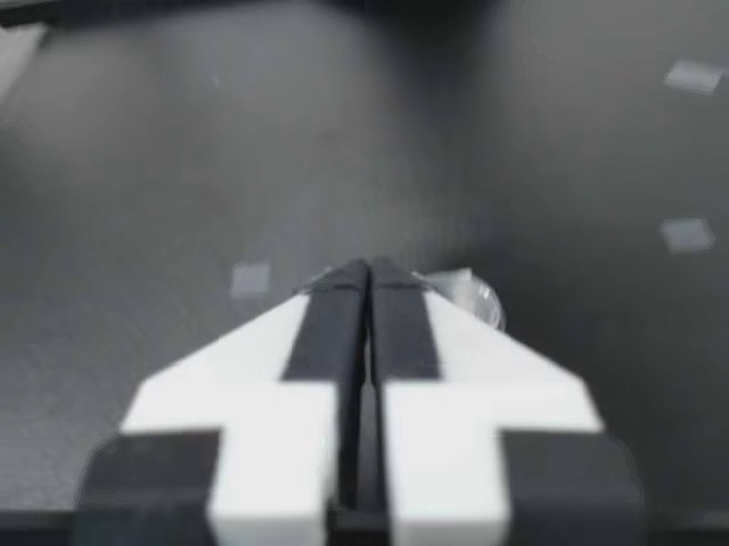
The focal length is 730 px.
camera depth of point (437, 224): 14.9 inches.
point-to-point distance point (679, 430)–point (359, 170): 8.7 inches.
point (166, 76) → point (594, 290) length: 13.7 inches.
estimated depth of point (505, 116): 17.0 inches.
